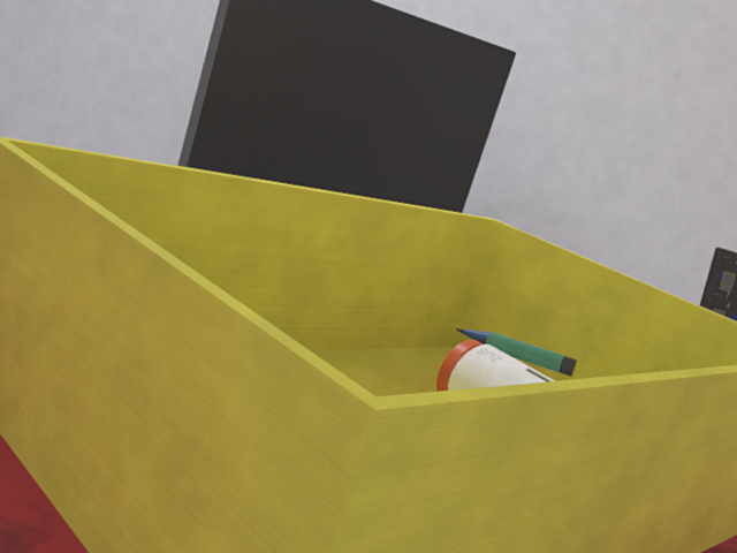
Q: From where this photo was taken, how far away is point x=538, y=398?
[1] 15.2 inches [2] 8.3 inches [3] 4.5 inches [4] 28.0 inches
A: 1
Q: Give the 3D distance separating point x=192, y=183 and the marker near x=524, y=351.
[1] 25.3 inches [2] 14.1 inches
A: 2
Q: Could you estimate how far the marker near x=524, y=351 is from the camera?
[1] 31.7 inches [2] 19.3 inches
A: 1
Q: From the camera, how far is point x=593, y=335?
[1] 7.4 inches [2] 20.9 inches [3] 12.4 inches [4] 35.1 inches
A: 4
